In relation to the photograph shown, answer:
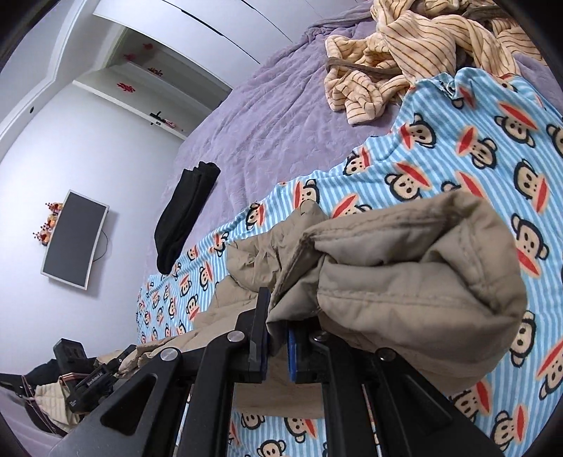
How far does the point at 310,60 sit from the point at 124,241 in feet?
5.897

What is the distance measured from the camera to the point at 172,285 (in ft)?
2.352

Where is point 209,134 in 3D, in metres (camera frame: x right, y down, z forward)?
(-0.356, -0.567, 1.023)

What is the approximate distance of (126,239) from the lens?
4.935ft

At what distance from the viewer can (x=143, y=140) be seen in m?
1.673

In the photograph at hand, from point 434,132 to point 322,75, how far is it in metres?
0.519

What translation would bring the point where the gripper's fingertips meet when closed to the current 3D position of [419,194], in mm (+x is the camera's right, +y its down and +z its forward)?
(216, -105, 141)

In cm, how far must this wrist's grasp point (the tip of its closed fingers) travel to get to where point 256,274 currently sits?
26.3

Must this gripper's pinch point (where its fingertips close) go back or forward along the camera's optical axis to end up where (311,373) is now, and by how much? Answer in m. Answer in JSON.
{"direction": "back", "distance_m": 0.064}

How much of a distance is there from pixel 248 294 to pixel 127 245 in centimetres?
162.4

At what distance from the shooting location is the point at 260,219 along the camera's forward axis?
0.506m

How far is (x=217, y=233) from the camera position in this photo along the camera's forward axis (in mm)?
583

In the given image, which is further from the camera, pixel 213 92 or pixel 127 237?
pixel 213 92

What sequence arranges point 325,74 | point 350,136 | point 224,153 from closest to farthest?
point 350,136 → point 325,74 → point 224,153

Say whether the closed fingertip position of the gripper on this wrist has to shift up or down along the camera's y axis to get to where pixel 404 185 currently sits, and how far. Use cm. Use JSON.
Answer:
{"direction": "up", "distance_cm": 12.4}

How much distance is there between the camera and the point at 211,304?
475 mm

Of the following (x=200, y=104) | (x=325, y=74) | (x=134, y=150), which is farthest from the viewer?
(x=200, y=104)

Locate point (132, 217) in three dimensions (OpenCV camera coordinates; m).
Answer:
(-1.252, -0.196, 1.578)

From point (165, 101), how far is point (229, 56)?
109.0cm

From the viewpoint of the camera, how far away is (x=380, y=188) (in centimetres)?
32.5

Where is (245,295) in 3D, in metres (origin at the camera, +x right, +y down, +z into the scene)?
(-0.060, 0.109, 0.412)

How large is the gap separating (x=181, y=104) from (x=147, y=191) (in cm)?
130.4

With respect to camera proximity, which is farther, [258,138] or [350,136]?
[258,138]

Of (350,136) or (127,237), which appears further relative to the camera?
(127,237)

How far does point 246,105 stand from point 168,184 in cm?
72.1

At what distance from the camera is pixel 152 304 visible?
80.0cm

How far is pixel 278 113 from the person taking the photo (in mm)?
630
